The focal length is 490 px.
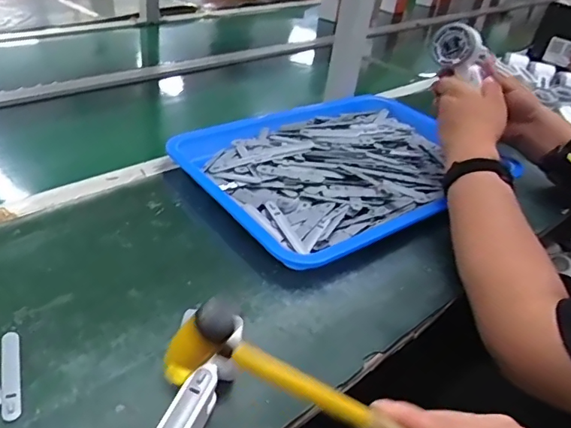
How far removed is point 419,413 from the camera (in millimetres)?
315

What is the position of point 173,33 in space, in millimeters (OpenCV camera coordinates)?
(-535, -857, 2360)

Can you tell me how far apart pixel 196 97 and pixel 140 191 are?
1.645 meters

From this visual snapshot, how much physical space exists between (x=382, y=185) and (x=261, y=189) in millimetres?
169

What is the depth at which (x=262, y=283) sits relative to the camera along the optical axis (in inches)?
22.01

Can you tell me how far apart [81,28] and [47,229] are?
2.969 ft

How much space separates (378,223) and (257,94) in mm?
1604

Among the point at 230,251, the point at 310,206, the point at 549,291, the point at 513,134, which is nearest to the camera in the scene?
the point at 549,291

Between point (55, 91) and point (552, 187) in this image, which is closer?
point (552, 187)

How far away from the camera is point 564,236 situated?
1.297 metres

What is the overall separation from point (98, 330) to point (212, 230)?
208 mm

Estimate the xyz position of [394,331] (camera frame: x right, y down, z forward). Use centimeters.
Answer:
(11.5, 12.7, 53.8)

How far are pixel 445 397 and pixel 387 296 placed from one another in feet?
0.826

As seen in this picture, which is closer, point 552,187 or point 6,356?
point 6,356

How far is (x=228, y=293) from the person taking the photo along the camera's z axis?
1.771 ft

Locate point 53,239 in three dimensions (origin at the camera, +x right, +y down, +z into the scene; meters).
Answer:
(-0.275, 0.030, 0.562)

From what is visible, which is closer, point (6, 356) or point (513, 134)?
point (6, 356)

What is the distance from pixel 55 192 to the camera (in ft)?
2.067

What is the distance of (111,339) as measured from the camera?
465 millimetres

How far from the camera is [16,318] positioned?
46.7cm

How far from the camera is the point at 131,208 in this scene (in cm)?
64.2

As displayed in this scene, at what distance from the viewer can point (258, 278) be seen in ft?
1.853

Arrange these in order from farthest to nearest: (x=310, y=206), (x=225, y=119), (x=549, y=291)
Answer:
(x=225, y=119) → (x=310, y=206) → (x=549, y=291)
